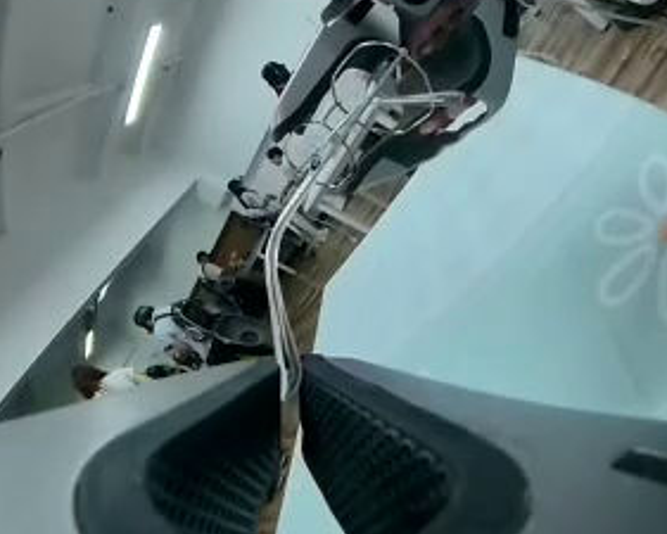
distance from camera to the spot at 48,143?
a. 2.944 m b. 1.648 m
a.
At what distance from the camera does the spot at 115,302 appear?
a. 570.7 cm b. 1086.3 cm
a.
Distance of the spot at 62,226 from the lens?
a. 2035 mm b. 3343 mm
b.
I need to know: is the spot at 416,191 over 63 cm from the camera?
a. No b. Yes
b.
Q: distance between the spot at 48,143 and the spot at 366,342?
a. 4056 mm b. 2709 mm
a.
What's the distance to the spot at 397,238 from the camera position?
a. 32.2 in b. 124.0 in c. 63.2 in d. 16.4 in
a.
